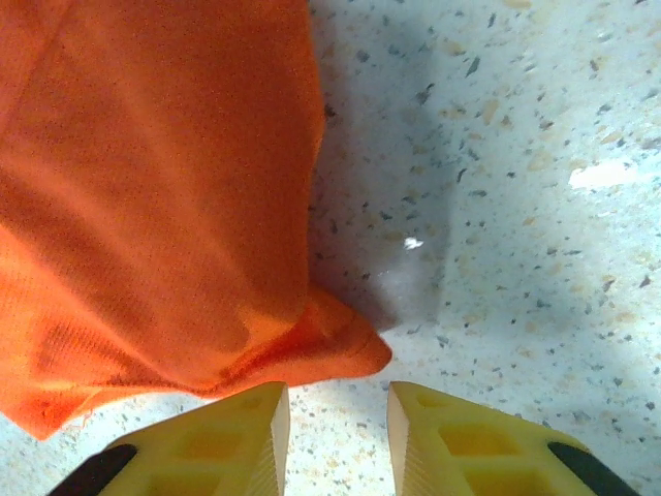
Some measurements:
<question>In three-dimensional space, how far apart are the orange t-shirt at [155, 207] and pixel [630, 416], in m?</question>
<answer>0.133 meters</answer>
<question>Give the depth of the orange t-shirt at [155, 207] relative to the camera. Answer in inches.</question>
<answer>3.9 inches</answer>
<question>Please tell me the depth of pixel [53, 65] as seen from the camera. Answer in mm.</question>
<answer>92 millimeters</answer>
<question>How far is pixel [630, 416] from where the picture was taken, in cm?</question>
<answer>10.4 centimeters</answer>
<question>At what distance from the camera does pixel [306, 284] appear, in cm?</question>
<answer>9.9 centimeters</answer>
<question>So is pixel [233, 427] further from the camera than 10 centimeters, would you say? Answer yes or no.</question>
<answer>No</answer>
